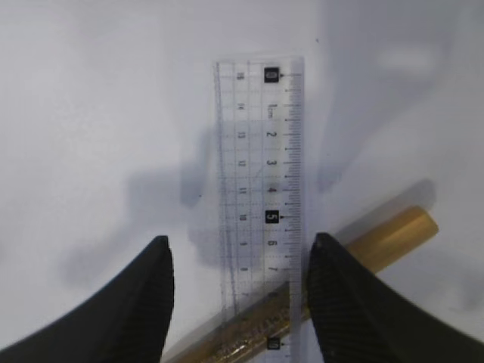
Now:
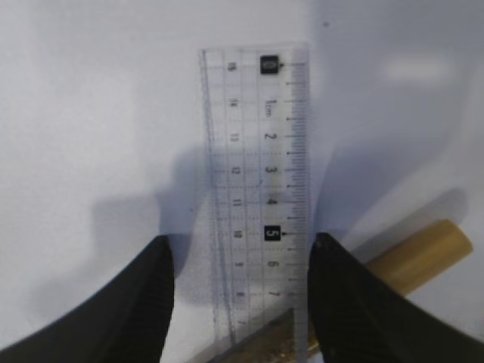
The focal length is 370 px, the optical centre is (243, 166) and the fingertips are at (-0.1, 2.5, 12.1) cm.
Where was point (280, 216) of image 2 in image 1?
[279, 202]
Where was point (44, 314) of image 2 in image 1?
[71, 288]
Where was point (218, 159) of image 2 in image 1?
[227, 153]
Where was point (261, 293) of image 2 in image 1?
[261, 268]
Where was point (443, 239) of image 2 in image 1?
[413, 221]
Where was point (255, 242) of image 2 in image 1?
[257, 225]
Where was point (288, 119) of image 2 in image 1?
[286, 120]
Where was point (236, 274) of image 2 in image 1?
[240, 252]
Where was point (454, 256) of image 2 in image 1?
[422, 237]
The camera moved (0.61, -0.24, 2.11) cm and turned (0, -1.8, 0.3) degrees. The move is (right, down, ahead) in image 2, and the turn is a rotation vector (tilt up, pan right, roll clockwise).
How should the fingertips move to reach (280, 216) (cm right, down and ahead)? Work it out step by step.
In image 1: (279, 202)
Lens distortion: small
Without the rotation = (279, 202) rotated by (0, 1.8, -0.3) degrees = (291, 202)
Disparity in y = 202 - 216 = -14 px
Pixels from centre = 202 - 166 = 36 px
Depth = (focal length * move down - pixels from centre * move ahead) / disparity = (370 * (-0.24) - 36 * 2.11) / (-14) = (-88.8 - 75.96) / (-14) = -164.76 / (-14) = 11.8 cm
Right of the camera = (x - centre x) * depth / focal length = (280 - 243) * 11.8 / 370 = 1.2 cm
Down from the camera = (y - centre y) * depth / focal length = (216 - 166) * 11.8 / 370 = 1.6 cm
Offset = (right, down, depth) - fingertips = (1.2, 1.6, 11.8) - (-0.1, 2.5, 12.1) = (1.3, -0.9, -0.3) cm
Between the fingers? maybe
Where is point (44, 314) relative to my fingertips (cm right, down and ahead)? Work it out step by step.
In image 1: (71, 288)
Lens distortion: small
Without the rotation = (71, 288) rotated by (0, 1.8, -0.3) degrees = (86, 287)
Disparity in x = 86 - 44 = 42 px
Pixels from centre = 86 - 243 = -157 px
Depth = (focal length * move right - pixels from centre * move ahead) / disparity = (370 * 0.61 - (-157) * 2.11) / 42 = (225.7 - (-331.27)) / 42 = 556.97 / 42 = 13.3 cm
Right of the camera = (x - centre x) * depth / focal length = (44 - 243) * 13.3 / 370 = -7.2 cm
Down from the camera = (y - centre y) * depth / focal length = (314 - 166) * 13.3 / 370 = 5.3 cm
Offset = (right, down, depth) - fingertips = (-7.2, 5.3, 13.3) - (-0.1, 2.5, 12.1) = (-7.1, 2.8, 1.2) cm
Between the fingers? no
